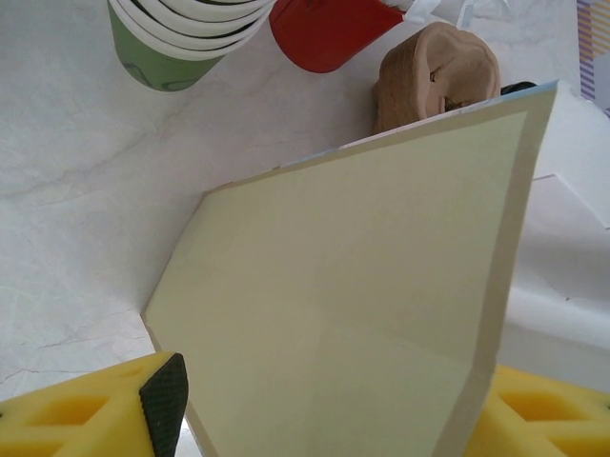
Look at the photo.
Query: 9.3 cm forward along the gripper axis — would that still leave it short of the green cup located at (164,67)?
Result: Yes.
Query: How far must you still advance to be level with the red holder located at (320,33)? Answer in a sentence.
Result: Moving straight along its axis, the tool tip reaches the level of the red holder located at (320,33) after 26.5 cm.
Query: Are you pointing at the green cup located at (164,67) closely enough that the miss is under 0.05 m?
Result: No.
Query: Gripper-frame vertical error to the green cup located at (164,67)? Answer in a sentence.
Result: The up/down offset of the green cup located at (164,67) from the tool axis, in the gripper frame, is 6.2 cm up.
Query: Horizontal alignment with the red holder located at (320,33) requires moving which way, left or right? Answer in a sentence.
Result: Aligning the TCP with the red holder located at (320,33) requires a shift to the right.
